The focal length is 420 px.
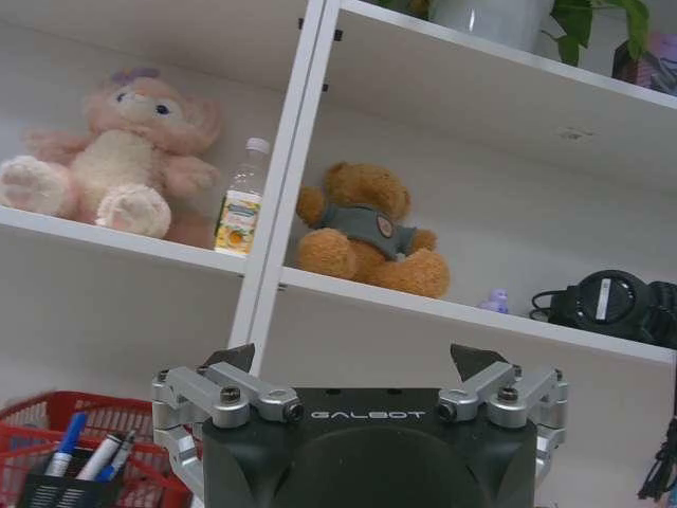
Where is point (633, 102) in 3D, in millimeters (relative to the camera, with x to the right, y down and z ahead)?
(413, -214, 566)

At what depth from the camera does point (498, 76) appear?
1.875ft

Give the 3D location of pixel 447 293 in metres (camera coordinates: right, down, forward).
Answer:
(0.203, 0.065, 0.734)

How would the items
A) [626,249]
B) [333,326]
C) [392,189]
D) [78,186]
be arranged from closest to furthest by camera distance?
[78,186] < [392,189] < [333,326] < [626,249]

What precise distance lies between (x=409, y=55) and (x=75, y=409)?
70.2 centimetres

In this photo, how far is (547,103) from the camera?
606 mm

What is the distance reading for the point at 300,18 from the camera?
1.772 ft

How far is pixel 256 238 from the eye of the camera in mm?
460

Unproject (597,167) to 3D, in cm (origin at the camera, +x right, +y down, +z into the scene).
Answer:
(49.1, -16.7, 76.4)

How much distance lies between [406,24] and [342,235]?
0.279m

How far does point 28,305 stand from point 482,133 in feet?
2.619

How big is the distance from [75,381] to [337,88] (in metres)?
0.624

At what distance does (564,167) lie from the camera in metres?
0.793

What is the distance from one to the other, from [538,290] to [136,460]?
69.0 centimetres

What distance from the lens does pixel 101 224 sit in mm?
461

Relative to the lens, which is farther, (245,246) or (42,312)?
(42,312)

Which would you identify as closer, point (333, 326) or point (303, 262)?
point (303, 262)

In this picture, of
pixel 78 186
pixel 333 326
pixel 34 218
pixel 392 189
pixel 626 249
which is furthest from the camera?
pixel 626 249

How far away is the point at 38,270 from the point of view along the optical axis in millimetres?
644

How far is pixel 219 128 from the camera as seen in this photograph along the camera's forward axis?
0.659 m

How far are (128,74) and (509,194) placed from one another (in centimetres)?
67.0

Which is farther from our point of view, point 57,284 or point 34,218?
point 57,284

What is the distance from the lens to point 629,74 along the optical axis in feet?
2.160
